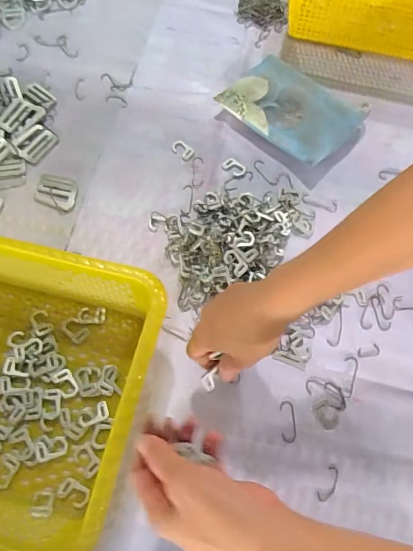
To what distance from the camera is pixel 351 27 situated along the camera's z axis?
0.571 metres

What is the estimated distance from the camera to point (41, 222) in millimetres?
505

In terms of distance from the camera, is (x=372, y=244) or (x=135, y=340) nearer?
(x=372, y=244)

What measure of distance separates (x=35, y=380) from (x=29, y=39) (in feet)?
1.635

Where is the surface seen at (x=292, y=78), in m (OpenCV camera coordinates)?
(0.115, -0.262, 0.547)

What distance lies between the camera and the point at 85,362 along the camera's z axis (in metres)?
0.447

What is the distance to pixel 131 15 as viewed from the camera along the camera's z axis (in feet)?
2.043

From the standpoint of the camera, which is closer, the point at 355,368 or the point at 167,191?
the point at 355,368

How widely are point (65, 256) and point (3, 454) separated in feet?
0.688

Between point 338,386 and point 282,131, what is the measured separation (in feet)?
1.037

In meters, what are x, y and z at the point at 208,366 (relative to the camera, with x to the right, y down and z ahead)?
(0.002, 0.088, 0.397)

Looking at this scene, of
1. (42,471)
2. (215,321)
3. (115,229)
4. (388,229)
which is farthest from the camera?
(115,229)

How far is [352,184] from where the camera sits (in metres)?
0.528

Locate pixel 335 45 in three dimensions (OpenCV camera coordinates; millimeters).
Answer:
(191, -341, 609)

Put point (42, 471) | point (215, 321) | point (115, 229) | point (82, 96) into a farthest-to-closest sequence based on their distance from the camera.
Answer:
point (82, 96)
point (115, 229)
point (42, 471)
point (215, 321)

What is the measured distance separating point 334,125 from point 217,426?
0.394m

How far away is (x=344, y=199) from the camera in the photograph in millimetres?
521

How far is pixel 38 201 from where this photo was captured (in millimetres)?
516

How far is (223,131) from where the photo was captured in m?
0.555

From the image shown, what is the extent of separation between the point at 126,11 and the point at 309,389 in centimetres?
60.2

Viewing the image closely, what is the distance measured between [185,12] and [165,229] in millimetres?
371

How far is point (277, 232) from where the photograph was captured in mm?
492

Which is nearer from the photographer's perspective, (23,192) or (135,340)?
(135,340)
